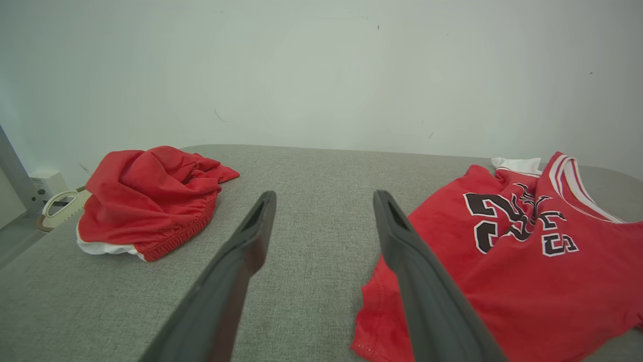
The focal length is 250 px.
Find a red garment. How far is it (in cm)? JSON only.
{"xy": [152, 186], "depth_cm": 22.7}
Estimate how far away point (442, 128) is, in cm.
63.2
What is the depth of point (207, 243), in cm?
24.3
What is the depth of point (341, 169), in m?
0.388
